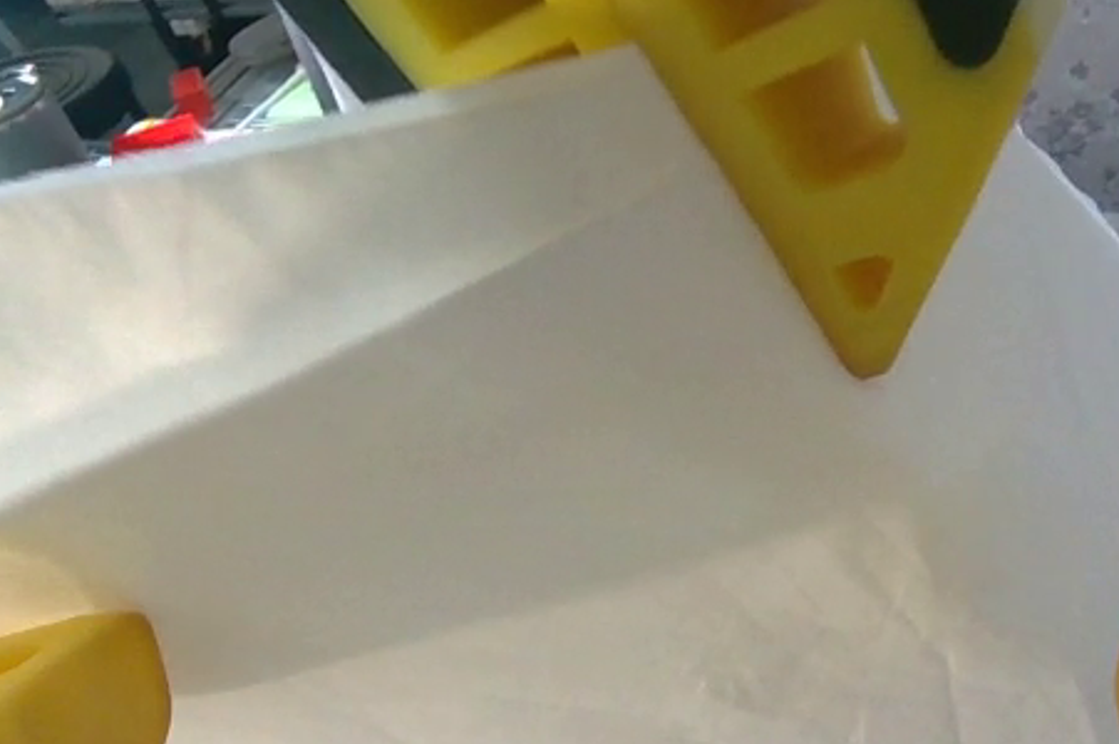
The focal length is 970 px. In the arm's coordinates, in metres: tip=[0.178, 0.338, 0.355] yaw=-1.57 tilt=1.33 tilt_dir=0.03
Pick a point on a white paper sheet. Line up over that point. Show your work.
White paper sheet: pixel (517, 534)
Going straight down, the gripper lands at: (659, 723)
Gap right in the picture ≈ -0.010 m
Gap up in the picture ≈ 0.005 m
Picture right, in the arm's axes = (cos(yaw), sin(yaw)) = (cos(-1.57), sin(-1.57)) = (0.001, -1.000)
Picture up, in the arm's axes = (-sin(yaw), cos(yaw)) = (1.000, 0.001)
Move = gap right × picture right + gap up × picture up = -0.010 × (0.001, -1.000) + 0.005 × (1.000, 0.001) = (0.005, 0.010) m
New position = tip + move = (0.178, 0.338) + (0.005, 0.010) = (0.183, 0.348) m
Distance to move = √(0.005² + 0.010²) = 0.011 m
Lined up to begin with (within 0.02 m)? 0.011 < 0.02, so yes
